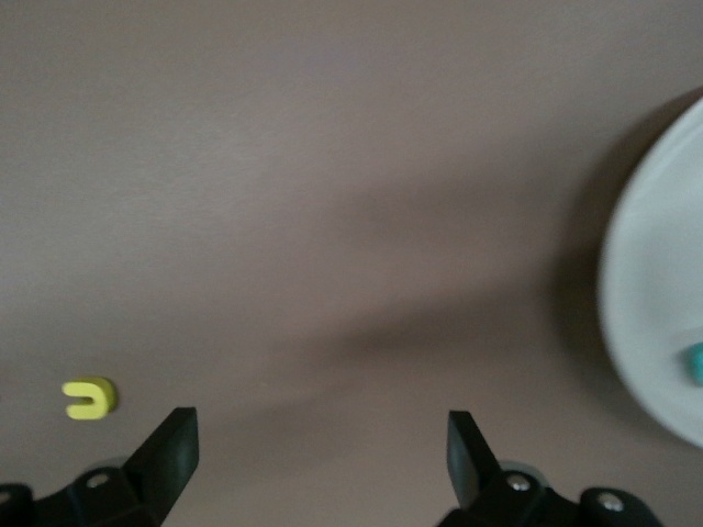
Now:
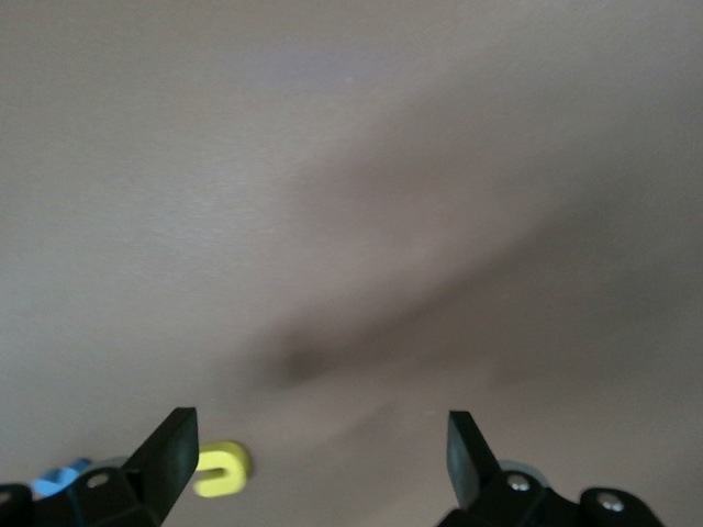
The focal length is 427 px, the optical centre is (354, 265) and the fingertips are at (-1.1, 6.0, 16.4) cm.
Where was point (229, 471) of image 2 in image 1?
[96, 401]
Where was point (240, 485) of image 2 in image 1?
[102, 414]
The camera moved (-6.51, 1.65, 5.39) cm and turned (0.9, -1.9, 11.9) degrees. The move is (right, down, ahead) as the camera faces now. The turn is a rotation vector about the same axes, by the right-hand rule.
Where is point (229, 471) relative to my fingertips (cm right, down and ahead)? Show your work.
Same point in image 1: (96, 401)
Lens distortion: small
Without the rotation = (96, 401) rotated by (-0.9, 1.9, -11.9) degrees = (147, 454)
Parallax in x = 147 − 229 = -82 px
Pixels from centre = 147 − 354 = -207 px
Depth = (focal length × move right − pixels from centre × move ahead) ÷ parallax = (427 × (-6.51) − (-207) × 5.39) ÷ (-82) = (-2779.77 − (-1115.73)) ÷ (-82) = -1664.04 ÷ (-82) = 20.3 cm
Right of the camera ≈ -5.9 cm
Down from the camera ≈ 9.9 cm
Offset = (right, down, depth) − fingertips = (-5.9, 9.9, 20.3) − (-1.1, 6.0, 16.4) = (-4.8, 3.9, 3.9) cm
Between the fingers? no
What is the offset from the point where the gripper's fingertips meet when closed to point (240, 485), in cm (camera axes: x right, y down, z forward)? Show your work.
Same point in image 1: (102, 414)
Lens distortion: small
Without the rotation = (102, 414) rotated by (-0.9, 1.9, -11.9) degrees = (155, 466)
Parallax in x = 155 − 240 = -85 px
Pixels from centre = 155 − 354 = -199 px
Depth = (focal length × move right − pixels from centre × move ahead) ÷ parallax = (427 × (-6.51) − (-199) × 5.39) ÷ (-85) = (-2779.77 − (-1072.61)) ÷ (-85) = -1707.16 ÷ (-85) = 20.1 cm
Right of the camera = (x − centre x) × depth ÷ focal length = (240 − 354) × 20.1 ÷ 427 = -5.4 cm
Down from the camera = (y − centre y) × depth ÷ focal length = (485 − 265) × 20.1 ÷ 427 = 10.4 cm
Offset = (right, down, depth) − fingertips = (-5.4, 10.4, 20.1) − (-1.1, 6.0, 16.4) = (-4.3, 4.4, 3.7) cm
Between the fingers? no
